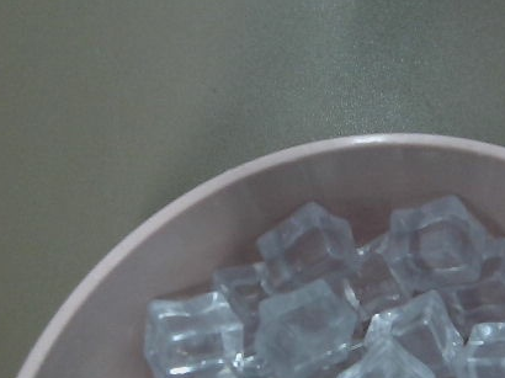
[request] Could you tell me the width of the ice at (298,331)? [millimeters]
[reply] 32 millimeters
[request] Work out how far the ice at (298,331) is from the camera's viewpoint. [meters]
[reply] 0.17 meters
